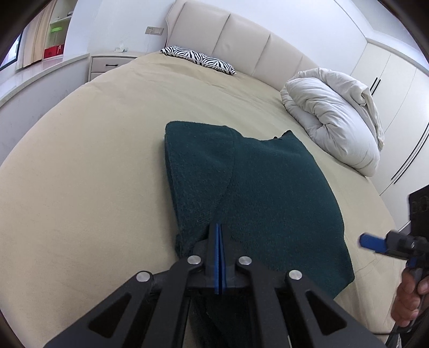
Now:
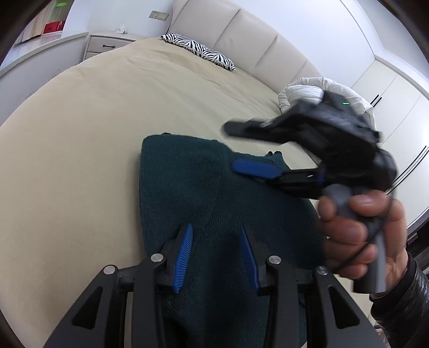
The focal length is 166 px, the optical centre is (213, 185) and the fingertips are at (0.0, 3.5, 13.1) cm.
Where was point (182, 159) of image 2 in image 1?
[200, 137]
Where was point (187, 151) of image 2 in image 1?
[203, 132]
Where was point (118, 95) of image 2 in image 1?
[136, 102]
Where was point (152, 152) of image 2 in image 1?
[175, 132]
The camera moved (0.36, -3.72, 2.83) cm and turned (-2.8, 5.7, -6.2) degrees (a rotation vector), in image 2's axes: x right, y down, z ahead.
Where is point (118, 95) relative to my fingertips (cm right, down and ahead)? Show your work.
In image 1: (136, 102)
Lens distortion: too large to triangulate
Depth by eye ~ 20.1 cm
Right of the camera ~ -15.1 cm
Down from the camera ~ -14.2 cm
Offset = (right, down, depth) - fingertips = (-15.1, -14.2, 20.1) - (0.0, 3.5, 13.1) = (-15.1, -17.7, 7.0) cm
Between the fingers? no
